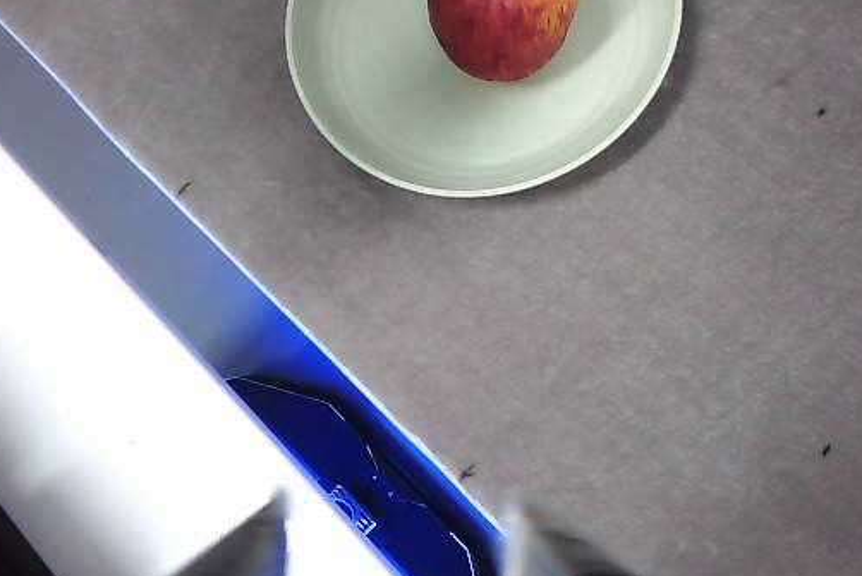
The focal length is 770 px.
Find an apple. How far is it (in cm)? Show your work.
Pixel: (502, 9)
Endpoints: (430, 17), (572, 17)
Apparent size = 572 − 430 = 142 px
True size ≈ 6.7 cm
Depth = focal length × true size ÷ apparent size = 770 × 6.7 ÷ 142 = 36.3 cm
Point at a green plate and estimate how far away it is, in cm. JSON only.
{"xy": [433, 129], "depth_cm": 41.3}
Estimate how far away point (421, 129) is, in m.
0.414
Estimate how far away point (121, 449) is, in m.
0.399
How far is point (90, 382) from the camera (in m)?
0.409
